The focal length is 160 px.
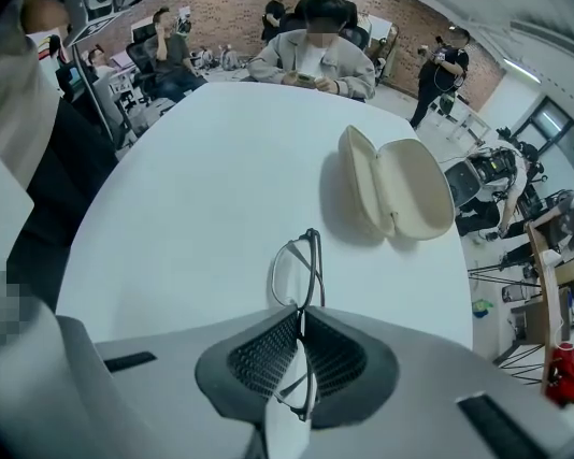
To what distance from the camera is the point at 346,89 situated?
23.41 inches

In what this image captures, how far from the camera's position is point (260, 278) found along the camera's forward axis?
15.5 cm

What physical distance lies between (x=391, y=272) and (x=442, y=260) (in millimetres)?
102

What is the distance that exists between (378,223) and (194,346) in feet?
0.800

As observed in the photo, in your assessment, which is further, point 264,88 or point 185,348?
point 264,88

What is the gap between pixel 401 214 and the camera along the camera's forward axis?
7.21 inches

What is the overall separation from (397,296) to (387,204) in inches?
4.49

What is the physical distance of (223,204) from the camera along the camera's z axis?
0.188 meters

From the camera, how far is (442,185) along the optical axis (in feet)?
0.520

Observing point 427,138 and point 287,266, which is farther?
point 427,138

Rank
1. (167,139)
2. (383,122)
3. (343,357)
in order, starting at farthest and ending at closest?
(383,122) → (167,139) → (343,357)

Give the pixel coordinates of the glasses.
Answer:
(299, 270)

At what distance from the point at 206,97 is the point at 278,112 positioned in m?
0.205

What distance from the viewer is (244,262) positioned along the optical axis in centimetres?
16.1

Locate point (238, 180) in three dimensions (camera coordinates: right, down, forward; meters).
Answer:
(-0.065, -0.065, 0.206)

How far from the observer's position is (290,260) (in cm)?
16.5

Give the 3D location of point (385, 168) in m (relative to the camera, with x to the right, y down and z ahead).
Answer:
(0.153, -0.097, 0.217)

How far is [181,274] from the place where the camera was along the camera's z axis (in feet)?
0.493
